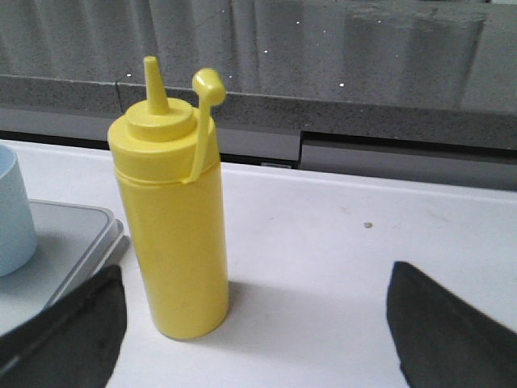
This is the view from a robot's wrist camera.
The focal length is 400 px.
Am I closer to the bottle at [164, 147] or to the cup at [18, 240]?
Answer: Closest is the bottle.
